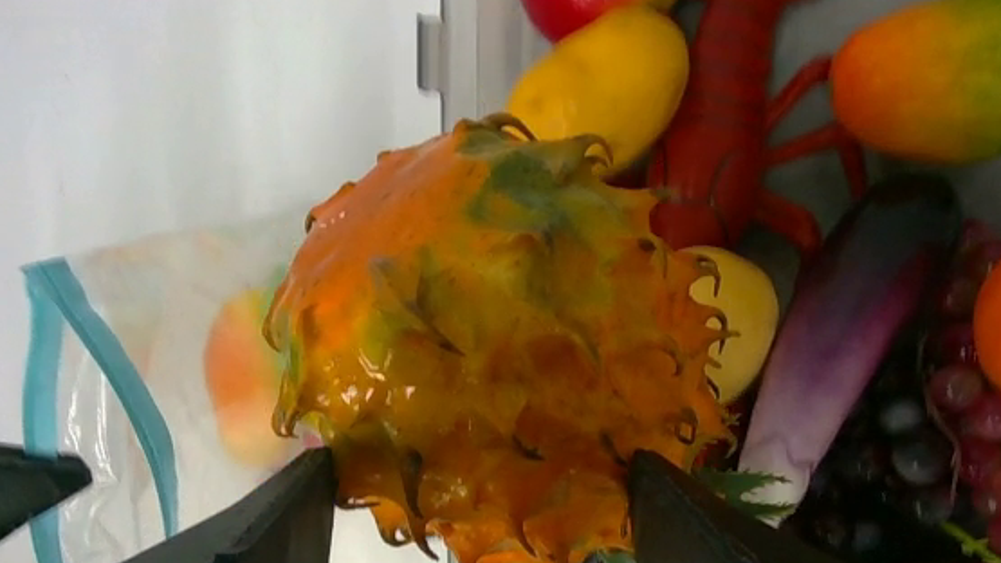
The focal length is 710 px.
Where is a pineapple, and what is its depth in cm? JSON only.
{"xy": [493, 336], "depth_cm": 12.7}
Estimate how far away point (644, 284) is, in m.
0.14
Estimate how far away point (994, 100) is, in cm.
26.1
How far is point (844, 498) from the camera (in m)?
0.30
